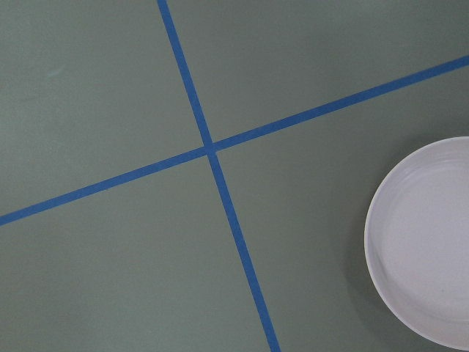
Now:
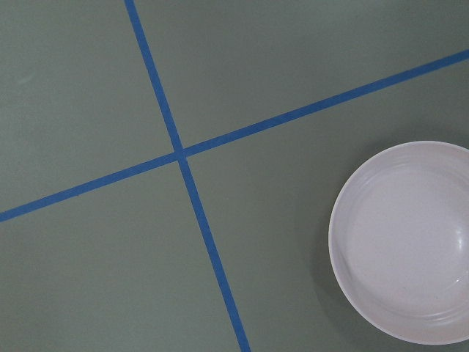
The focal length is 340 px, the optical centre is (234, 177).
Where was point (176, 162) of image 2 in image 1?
[206, 156]
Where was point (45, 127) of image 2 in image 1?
[74, 121]
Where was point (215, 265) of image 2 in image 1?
[245, 262]
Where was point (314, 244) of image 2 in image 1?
[347, 243]
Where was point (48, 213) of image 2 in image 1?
[78, 207]
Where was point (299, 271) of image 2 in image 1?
[331, 270]
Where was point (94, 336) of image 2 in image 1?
[123, 331]
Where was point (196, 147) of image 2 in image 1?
[225, 142]
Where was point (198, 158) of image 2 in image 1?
[227, 153]
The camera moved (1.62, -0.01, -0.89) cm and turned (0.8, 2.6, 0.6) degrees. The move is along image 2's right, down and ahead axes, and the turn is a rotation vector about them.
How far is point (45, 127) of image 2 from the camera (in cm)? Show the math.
Match in image 1: (74, 121)
Lens distortion: small
Without the rotation = (74, 121) rotated by (-0.8, -2.6, -0.6) degrees = (55, 126)
Disparity in x = 55 - 45 = 10 px
Pixels from centre = 55 - 234 = -179 px
Depth = (focal length * move right - pixels from centre * move ahead) / disparity = (340 * 1.62 - (-179) * (-0.89)) / 10 = (550.8 - 159.31) / 10 = 391.49 / 10 = 39.1 cm
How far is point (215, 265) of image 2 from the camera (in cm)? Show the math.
Match in image 1: (245, 262)
Lens distortion: small
Without the rotation = (245, 262) rotated by (-0.8, -2.6, -0.6) degrees = (230, 267)
Disparity in x = 230 - 215 = 15 px
Pixels from centre = 230 - 234 = -4 px
Depth = (focal length * move right - pixels from centre * move ahead) / disparity = (340 * 1.62 - (-4) * (-0.89)) / 15 = (550.8 - 3.56) / 15 = 547.24 / 15 = 36.5 cm
